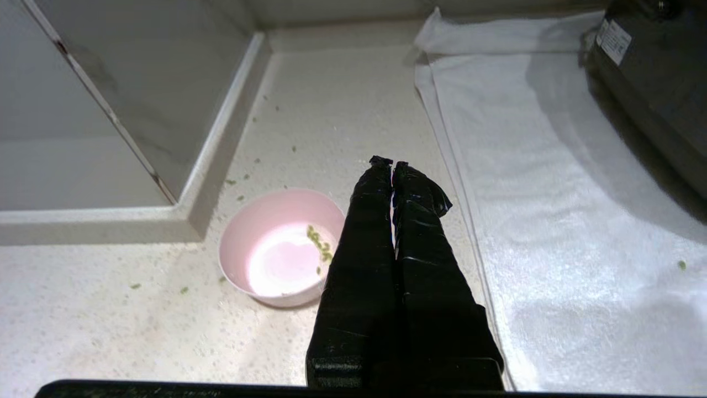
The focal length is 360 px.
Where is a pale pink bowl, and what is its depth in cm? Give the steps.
Position in the image: (268, 255)
Opposite edges: (227, 226), (319, 257)
Apparent size = sqrt((319 - 227)^2 + (257 - 226)^2) = 97 px
Actual size ≈ 9.3 cm
Distance from the camera = focal length * actual size / apparent size = 360 * 9.3 / 97 = 34.5 cm
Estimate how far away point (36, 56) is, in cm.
25.3
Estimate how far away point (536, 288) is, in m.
0.322
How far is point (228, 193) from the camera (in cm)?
42.3
